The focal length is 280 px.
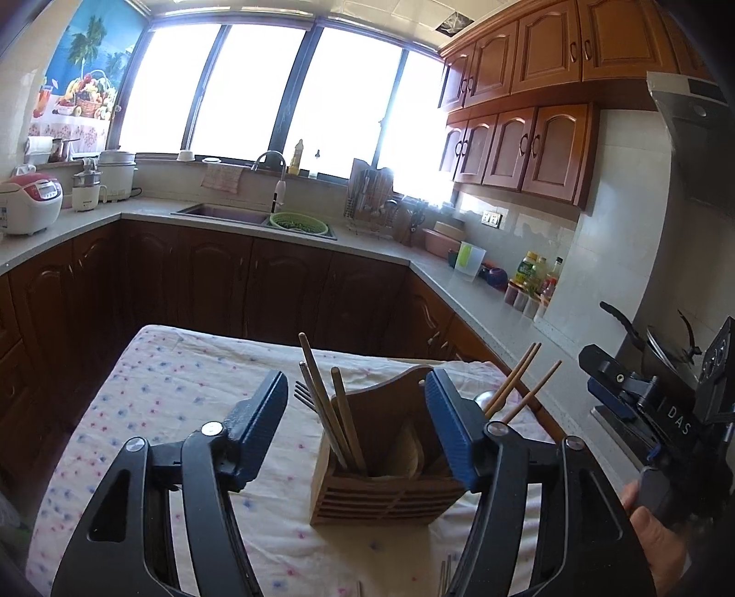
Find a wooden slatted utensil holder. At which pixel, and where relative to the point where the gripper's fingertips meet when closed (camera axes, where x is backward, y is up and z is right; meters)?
(391, 478), offset (-0.061, -0.104, 0.030)

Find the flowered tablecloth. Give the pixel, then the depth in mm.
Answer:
(184,391), 341 mm

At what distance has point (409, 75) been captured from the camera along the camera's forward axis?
1.514 metres

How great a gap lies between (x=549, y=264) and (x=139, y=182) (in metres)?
2.373

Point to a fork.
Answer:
[303,395]

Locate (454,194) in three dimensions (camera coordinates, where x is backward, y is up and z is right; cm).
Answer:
(-188.6, 78.6, 73.8)

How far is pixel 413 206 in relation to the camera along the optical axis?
5.201 feet

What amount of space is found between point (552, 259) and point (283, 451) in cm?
127.6

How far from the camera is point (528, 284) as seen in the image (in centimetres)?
105.8

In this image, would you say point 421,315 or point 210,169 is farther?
point 210,169

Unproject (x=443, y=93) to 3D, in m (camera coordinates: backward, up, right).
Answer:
(-1.397, 1.335, 0.580)

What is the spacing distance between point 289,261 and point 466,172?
1054 millimetres

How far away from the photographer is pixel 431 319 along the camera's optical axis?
3.356 feet

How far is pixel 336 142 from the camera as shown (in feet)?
5.423

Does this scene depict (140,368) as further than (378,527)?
Yes

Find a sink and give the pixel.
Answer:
(230, 214)

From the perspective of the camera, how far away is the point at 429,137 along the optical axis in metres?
1.727

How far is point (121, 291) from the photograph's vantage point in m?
1.090

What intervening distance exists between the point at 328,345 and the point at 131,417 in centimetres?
116.8

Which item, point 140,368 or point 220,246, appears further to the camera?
point 220,246

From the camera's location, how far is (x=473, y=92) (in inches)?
42.73

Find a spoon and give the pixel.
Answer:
(484,398)
